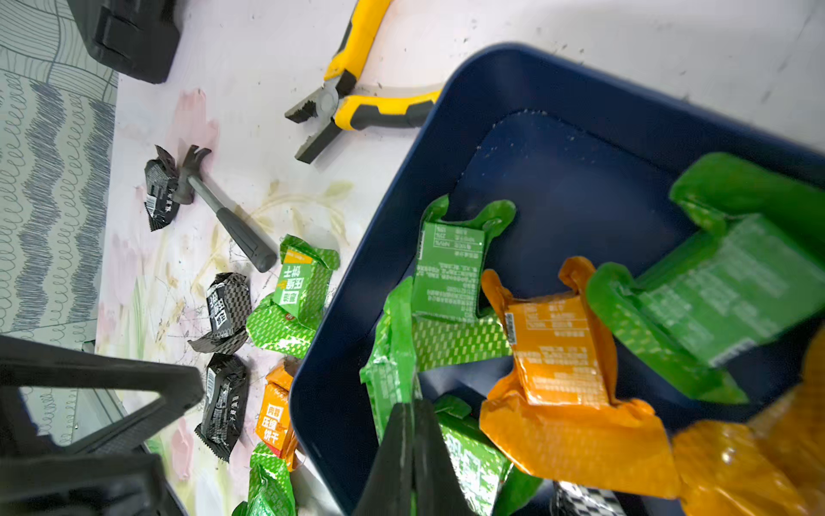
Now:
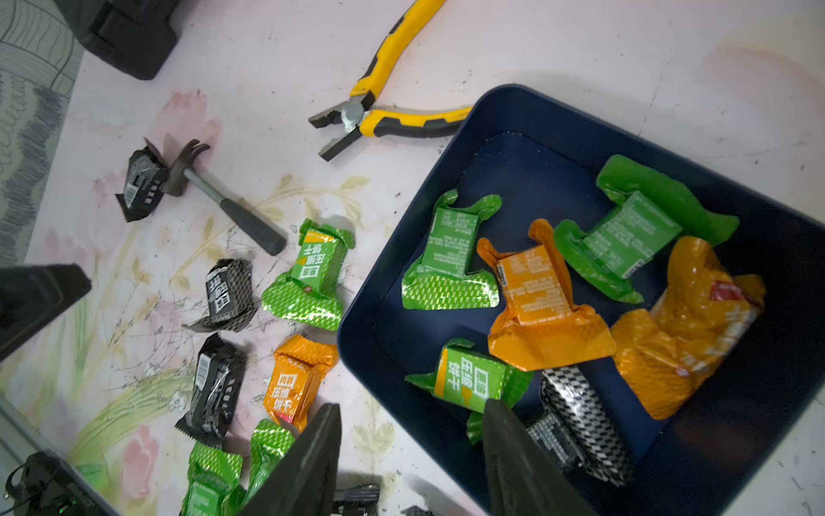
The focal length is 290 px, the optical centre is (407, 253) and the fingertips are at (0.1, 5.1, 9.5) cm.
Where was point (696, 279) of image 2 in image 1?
out of view
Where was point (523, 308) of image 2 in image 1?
[535, 382]
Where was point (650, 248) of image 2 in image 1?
[772, 320]
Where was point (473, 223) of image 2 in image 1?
[479, 243]
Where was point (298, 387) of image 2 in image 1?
[284, 422]
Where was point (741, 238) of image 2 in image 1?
out of view
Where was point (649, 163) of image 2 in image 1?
[783, 171]
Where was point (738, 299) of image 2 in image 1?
out of view
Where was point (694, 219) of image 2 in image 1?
out of view
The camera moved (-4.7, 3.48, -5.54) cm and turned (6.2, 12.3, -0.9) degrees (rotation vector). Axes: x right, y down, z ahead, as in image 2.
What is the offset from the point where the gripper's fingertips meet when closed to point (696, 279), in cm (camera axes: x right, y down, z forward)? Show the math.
Same point in image 1: out of view, so can't triangulate
Depth by eye ≈ 15.1 cm
Right of the camera = (x − centre x) × depth ÷ focal length = (696 − 407) × 15.1 ÷ 290 = 15.0 cm
Down from the camera = (y − centre y) × depth ÷ focal length = (279 − 253) × 15.1 ÷ 290 = 1.4 cm
Offset = (right, down, depth) − fingertips = (15.0, 1.4, 15.1) − (0.1, 5.1, 9.5) = (14.9, -3.7, 5.6) cm
Would closing now pinch that exact spot? no
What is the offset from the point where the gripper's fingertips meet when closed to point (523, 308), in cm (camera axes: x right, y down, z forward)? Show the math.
Same point in image 1: (535, 382)
Lens distortion: small
Without the rotation = (535, 382) rotated by (-6.2, -12.3, 0.9) degrees = (469, 413)
Shift in y = 413 − 308 = 105 px
Pixels from centre = 413 − 253 = 160 px
Depth = (focal length × move down − pixels from centre × move ahead) ÷ shift = (290 × 3.48 − 160 × (-5.54)) ÷ 105 = (1009.2 − (-886.4)) ÷ 105 = 1895.6 ÷ 105 = 18.1 cm
Right of the camera ≈ 7.2 cm
Down from the camera ≈ 3.2 cm
Offset = (right, down, depth) − fingertips = (7.2, 3.2, 18.1) − (0.1, 5.1, 9.5) = (7.1, -1.9, 8.6) cm
Would closing now pinch that exact spot? no
